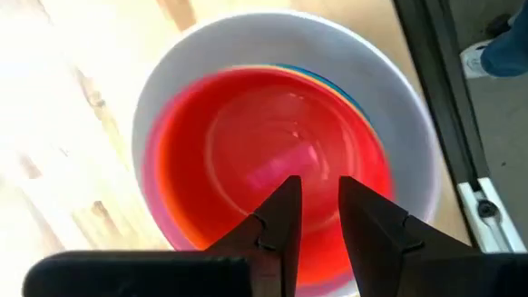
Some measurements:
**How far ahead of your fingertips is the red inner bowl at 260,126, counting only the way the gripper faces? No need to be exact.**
about 7 centimetres

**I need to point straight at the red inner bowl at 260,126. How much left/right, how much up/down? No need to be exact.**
left 3 centimetres / up 0 centimetres

